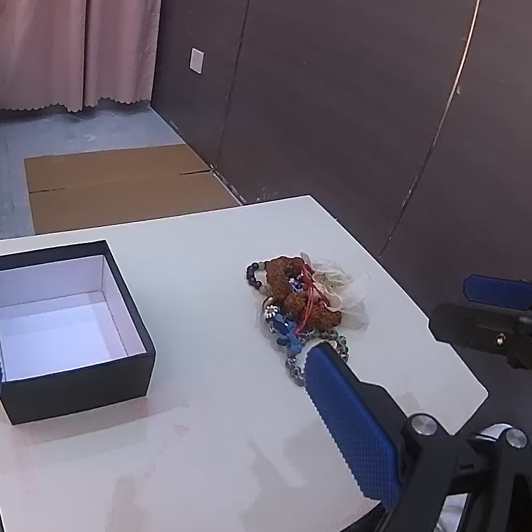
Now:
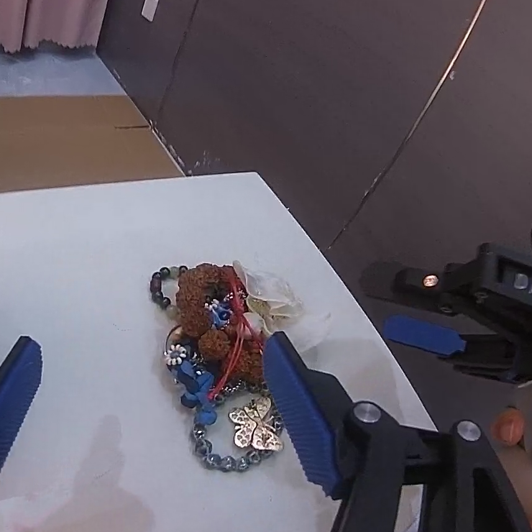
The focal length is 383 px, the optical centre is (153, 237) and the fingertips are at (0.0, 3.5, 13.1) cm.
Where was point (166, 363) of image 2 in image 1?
[264, 319]
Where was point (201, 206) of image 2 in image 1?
[270, 222]
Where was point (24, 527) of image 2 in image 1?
[182, 426]
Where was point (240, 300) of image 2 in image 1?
[308, 276]
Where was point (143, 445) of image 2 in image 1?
[254, 371]
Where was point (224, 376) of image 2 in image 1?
[303, 321]
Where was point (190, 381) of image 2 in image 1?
[282, 327]
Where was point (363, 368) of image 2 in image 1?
[405, 320]
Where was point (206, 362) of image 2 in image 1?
[291, 316]
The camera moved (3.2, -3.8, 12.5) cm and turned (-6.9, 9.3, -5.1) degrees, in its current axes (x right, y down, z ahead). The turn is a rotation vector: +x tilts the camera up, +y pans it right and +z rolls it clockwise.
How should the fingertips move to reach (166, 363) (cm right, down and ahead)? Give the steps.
Match in image 1: (264, 319)
Lens distortion: small
Without the rotation = (264, 319) rotated by (6.9, -9.3, 5.1) degrees = (192, 276)
Parallax in y = 276 - 363 = -87 px
Pixels from centre = 276 - 237 = 39 px
Depth = (focal length × move down - pixels from centre × move ahead) / parallax = (383 × (-3.8) - 39 × 12.5) / (-87) = (-1455.4 - 487.5) / (-87) = -1942.9 / (-87) = 22.3 cm
Right of the camera ≈ 0.8 cm
Down from the camera ≈ 7.7 cm
From the fingertips = (right, down, depth) - fingertips = (0.8, 7.7, 22.3) - (0.0, 3.5, 13.1) = (0.8, 4.2, 9.2) cm
Would closing now pinch that exact spot? no
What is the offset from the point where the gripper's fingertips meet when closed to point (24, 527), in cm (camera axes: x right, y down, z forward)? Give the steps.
Match in image 1: (182, 426)
Lens distortion: too large to triangulate
Depth ≈ 14.4 cm
Right of the camera ≈ -6.5 cm
Down from the camera ≈ 14.6 cm
From the fingertips = (right, down, depth) - fingertips = (-6.5, 14.6, 14.4) - (0.0, 3.5, 13.1) = (-6.5, 11.1, 1.3) cm
Would closing now pinch that exact spot? no
